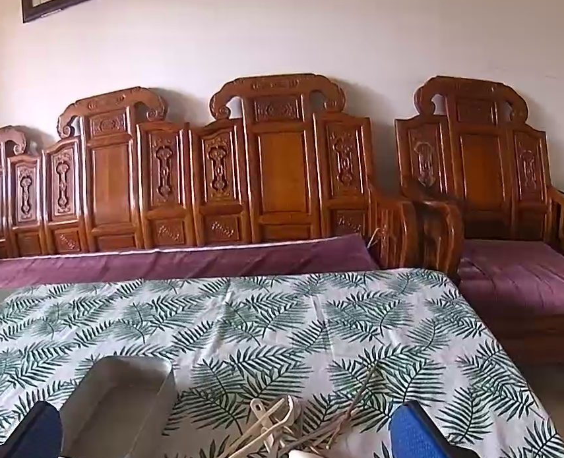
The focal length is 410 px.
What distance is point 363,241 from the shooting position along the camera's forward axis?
1445mm

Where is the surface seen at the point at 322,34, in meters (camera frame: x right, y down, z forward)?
(0.179, -0.781, 1.495)

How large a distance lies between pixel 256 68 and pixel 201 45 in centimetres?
24.6

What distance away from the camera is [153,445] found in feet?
1.350

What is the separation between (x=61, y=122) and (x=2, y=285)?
0.760 metres

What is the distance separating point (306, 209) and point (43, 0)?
1.546m

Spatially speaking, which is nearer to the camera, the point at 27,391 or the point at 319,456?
the point at 319,456

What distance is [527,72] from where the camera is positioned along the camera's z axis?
1.459 metres

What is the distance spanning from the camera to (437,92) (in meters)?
1.486

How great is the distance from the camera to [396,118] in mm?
1555

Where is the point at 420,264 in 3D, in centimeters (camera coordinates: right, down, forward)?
(35.9, 8.2, 100.8)

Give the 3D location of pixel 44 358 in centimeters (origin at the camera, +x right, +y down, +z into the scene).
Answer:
(-42.1, 22.2, 60.7)

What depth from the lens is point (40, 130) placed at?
63.56 inches

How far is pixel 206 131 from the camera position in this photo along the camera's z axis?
5.124ft

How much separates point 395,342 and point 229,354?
0.275 meters

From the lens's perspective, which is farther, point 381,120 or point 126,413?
point 381,120

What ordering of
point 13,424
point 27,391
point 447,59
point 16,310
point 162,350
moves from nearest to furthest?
1. point 13,424
2. point 27,391
3. point 162,350
4. point 16,310
5. point 447,59

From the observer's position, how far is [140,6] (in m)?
1.479

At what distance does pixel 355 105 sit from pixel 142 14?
0.959 m

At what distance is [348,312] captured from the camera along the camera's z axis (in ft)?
2.441

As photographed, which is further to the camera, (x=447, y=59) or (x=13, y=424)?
(x=447, y=59)

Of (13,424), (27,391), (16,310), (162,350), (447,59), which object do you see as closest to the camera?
(13,424)

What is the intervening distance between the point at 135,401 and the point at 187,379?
3.41 inches
